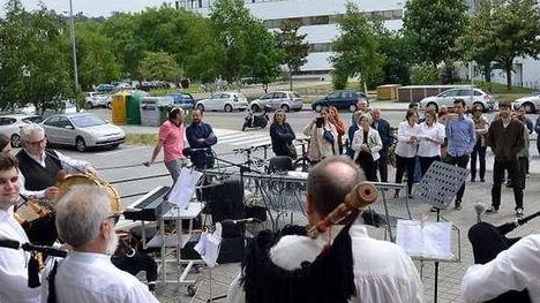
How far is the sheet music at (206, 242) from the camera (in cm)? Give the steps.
Opposite edges: (218, 222), (210, 267)
True size ≈ 36.2 cm
Apparent size = √((218 - 210)² + (267 - 222)²) = 46 px
Focal length ≈ 630 px
Depth = focal length · true size / apparent size = 630 · 36.2 / 46 = 495.8 cm
